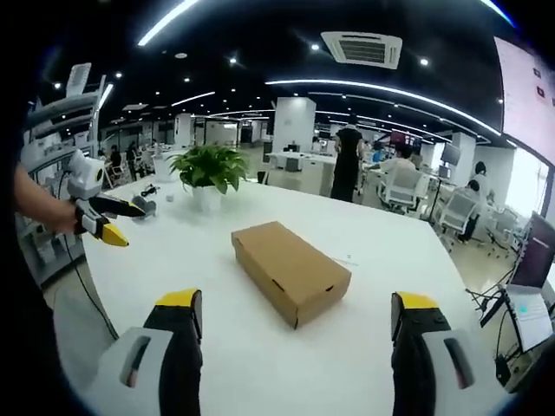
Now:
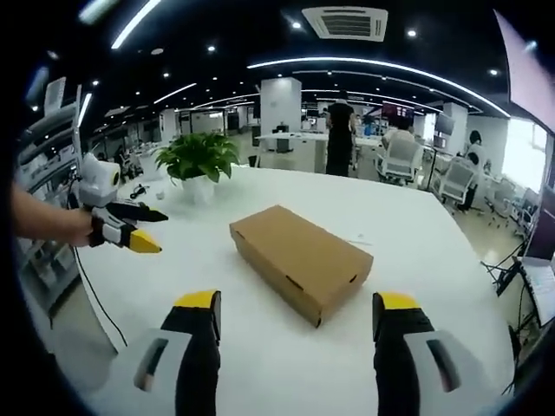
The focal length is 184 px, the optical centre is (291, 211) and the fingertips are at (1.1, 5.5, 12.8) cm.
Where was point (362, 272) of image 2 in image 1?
[341, 285]
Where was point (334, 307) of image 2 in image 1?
[312, 312]
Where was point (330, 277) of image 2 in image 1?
[309, 284]
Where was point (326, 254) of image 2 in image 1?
[309, 265]
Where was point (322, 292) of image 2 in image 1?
[300, 295]
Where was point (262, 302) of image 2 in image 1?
[250, 303]
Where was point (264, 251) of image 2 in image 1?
[257, 258]
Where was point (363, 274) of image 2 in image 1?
[342, 287]
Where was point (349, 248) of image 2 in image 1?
[330, 263]
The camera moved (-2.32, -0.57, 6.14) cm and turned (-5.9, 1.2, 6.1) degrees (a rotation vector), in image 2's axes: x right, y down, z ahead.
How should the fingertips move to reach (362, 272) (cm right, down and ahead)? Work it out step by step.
Same point in image 1: (341, 285)
Lens distortion: too large to triangulate
Estimated depth ≈ 30.2 cm
Right of the camera ≈ 12.9 cm
Down from the camera ≈ 11.1 cm
From the fingertips = (right, down, depth) - fingertips = (12.9, 11.1, 30.2) - (1.1, 5.5, 12.8) = (11.8, 5.6, 17.4) cm
Would the fingertips close on that exact spot? no
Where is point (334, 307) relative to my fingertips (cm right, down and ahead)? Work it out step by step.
Same point in image 1: (312, 312)
Lens distortion: too large to triangulate
Estimated depth ≈ 27.7 cm
Right of the camera ≈ 7.3 cm
Down from the camera ≈ 16.4 cm
From the fingertips = (right, down, depth) - fingertips = (7.3, 16.4, 27.7) - (1.1, 5.5, 12.8) = (6.2, 10.9, 14.9) cm
Would the fingertips close on that exact spot? no
